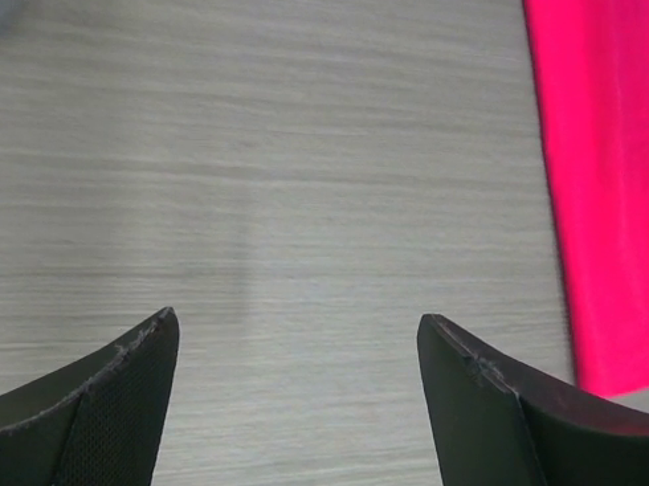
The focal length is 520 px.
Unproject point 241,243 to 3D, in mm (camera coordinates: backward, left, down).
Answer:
(-337, 54, 0)

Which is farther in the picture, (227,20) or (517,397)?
(227,20)

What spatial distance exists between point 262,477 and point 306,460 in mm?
31

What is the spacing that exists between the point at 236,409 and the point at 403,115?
0.763 feet

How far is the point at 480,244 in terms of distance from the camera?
0.390m

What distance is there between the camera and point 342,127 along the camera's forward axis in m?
0.361

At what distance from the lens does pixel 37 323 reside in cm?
29.9

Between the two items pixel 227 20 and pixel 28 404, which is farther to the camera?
pixel 227 20

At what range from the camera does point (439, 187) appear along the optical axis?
1.251 feet

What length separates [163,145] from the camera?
0.324m

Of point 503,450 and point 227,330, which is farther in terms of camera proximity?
point 227,330

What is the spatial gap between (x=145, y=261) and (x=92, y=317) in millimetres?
45

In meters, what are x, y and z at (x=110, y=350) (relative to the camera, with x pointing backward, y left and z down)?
(-0.108, 0.045, 0.023)

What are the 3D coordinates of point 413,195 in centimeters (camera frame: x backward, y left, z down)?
(-37.5, -6.4, -3.4)

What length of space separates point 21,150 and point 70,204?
0.041 meters

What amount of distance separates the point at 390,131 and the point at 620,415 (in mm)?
313

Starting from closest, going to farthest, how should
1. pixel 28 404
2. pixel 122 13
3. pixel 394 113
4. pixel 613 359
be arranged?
pixel 28 404 < pixel 122 13 < pixel 394 113 < pixel 613 359

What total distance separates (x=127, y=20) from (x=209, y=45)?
51 mm

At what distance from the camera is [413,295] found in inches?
14.68

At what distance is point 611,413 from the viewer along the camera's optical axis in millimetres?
76

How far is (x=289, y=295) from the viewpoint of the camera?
346mm

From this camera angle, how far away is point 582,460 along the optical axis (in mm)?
63

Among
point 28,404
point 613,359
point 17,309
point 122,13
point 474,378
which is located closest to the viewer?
point 28,404
